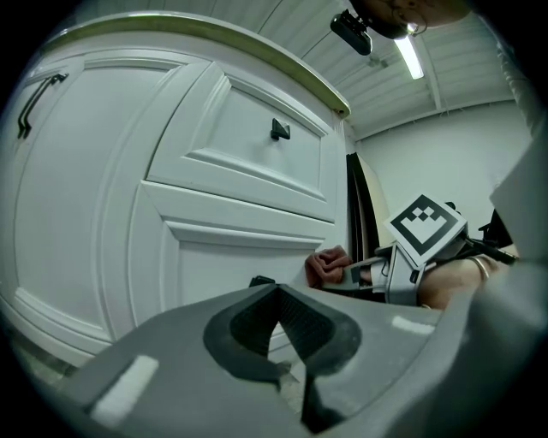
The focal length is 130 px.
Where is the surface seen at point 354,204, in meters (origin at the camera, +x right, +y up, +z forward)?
(1.071, 0.188, 1.562)

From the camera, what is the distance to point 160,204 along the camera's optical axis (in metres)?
0.10

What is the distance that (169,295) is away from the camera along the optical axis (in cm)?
9.7

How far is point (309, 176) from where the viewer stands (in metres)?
0.21

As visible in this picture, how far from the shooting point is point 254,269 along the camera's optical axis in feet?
0.51

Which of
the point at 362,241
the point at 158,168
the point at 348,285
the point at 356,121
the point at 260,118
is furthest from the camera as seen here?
the point at 356,121

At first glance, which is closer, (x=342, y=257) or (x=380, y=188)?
(x=342, y=257)

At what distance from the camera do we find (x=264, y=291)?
94mm

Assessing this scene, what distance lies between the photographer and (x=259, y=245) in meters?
0.16

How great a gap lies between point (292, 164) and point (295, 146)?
0.04m

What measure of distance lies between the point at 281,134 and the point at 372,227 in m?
1.69

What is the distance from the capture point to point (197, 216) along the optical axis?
117 millimetres

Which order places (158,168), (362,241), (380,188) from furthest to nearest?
(380,188) → (362,241) → (158,168)

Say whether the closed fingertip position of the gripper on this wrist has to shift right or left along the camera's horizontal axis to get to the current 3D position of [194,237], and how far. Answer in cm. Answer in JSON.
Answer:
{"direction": "left", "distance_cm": 8.7}

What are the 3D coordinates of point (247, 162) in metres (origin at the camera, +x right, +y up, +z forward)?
(-0.034, 0.073, 0.157)

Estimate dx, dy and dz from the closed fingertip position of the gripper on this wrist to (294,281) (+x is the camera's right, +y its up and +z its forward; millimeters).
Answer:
(23, -45, 79)

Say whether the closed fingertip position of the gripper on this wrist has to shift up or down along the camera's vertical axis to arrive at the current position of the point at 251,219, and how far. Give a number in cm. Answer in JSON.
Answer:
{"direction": "up", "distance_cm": 5.3}

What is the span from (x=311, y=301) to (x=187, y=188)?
0.15 metres

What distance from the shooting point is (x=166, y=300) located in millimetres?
95

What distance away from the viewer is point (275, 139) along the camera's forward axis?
0.18 m

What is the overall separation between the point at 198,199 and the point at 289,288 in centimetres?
11.8

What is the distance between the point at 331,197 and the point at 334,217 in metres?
0.04

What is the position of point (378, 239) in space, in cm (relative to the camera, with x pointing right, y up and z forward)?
(124.2, -25.1, 127.4)

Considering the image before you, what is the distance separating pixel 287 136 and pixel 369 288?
228mm

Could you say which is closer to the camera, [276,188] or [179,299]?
[179,299]

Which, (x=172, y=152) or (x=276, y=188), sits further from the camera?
(x=276, y=188)

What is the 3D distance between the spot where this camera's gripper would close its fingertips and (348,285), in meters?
0.10
